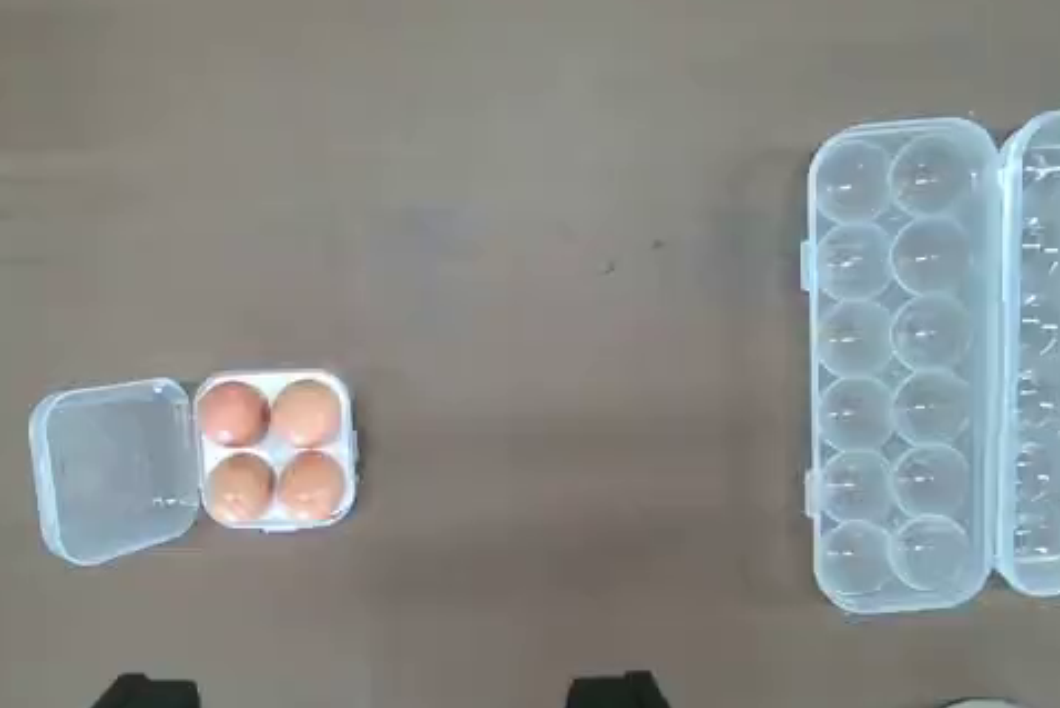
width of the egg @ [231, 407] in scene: 4.0 centimetres
